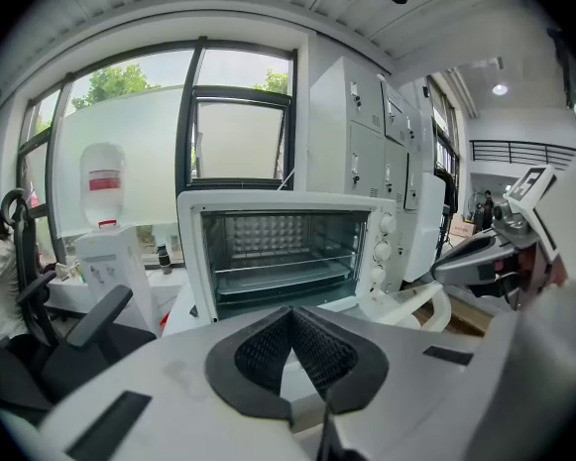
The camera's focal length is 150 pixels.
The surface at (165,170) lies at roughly 942 mm from the camera.
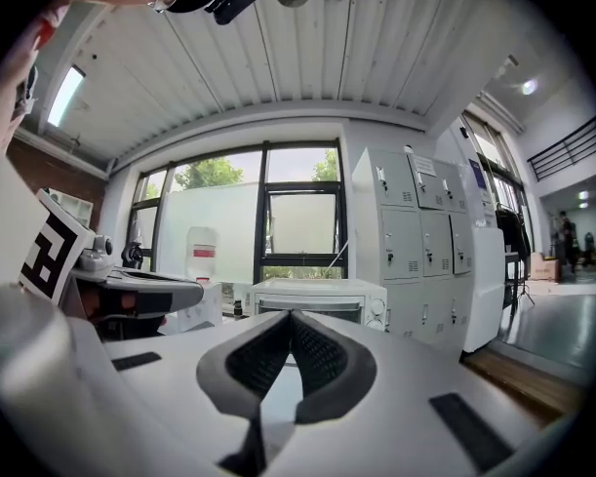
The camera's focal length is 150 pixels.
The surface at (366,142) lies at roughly 1351 mm from the camera.
